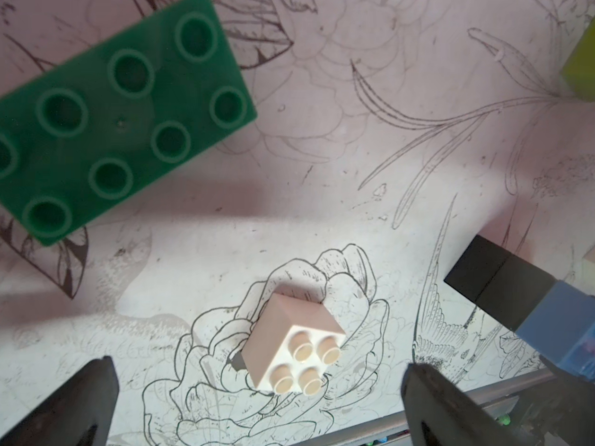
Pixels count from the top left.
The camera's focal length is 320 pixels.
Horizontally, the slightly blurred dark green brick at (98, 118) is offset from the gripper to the left.
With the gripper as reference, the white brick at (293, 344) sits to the right.
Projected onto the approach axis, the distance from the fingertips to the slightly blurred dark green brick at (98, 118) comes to 0.3 in.
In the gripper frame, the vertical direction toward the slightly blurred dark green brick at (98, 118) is up.
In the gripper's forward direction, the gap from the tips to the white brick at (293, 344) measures 1.0 in.
